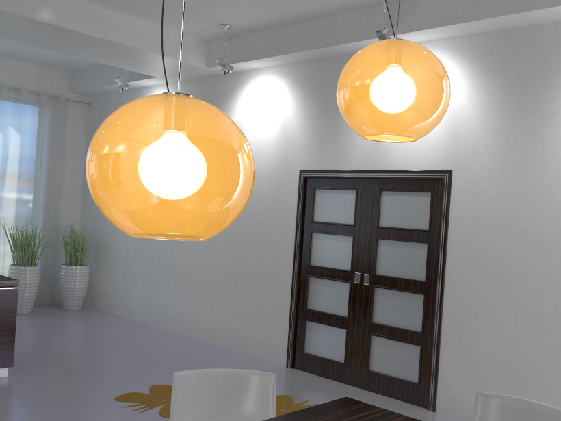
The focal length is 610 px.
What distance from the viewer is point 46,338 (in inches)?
274

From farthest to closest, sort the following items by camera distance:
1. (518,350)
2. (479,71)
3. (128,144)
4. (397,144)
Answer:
(397,144) > (479,71) > (518,350) > (128,144)

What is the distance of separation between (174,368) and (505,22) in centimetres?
433

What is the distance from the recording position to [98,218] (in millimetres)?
9139

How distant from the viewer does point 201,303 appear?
736cm

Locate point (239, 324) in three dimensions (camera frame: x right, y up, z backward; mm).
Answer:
(-458, -1291, -6861)

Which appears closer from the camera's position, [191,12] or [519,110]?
[519,110]

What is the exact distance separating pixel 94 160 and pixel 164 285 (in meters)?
6.87

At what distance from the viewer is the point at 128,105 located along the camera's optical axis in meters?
1.24

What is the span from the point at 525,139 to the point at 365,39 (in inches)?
66.6

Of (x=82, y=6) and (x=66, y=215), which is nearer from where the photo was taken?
(x=82, y=6)

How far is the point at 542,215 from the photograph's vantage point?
4.56 meters

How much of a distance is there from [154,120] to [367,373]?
4.87m

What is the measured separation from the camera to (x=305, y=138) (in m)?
6.31

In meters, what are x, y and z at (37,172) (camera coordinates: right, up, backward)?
(-3.52, 0.55, -8.93)

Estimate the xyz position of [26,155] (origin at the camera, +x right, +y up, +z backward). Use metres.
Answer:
(-3.64, 0.79, -8.86)

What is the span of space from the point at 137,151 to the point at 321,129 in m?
5.09

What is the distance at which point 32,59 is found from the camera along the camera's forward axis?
864cm

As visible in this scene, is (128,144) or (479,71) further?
(479,71)

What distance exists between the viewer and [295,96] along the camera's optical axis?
6432 millimetres

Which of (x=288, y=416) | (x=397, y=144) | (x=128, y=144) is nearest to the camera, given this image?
(x=128, y=144)

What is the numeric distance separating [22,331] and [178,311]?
180cm

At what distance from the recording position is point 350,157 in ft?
19.3
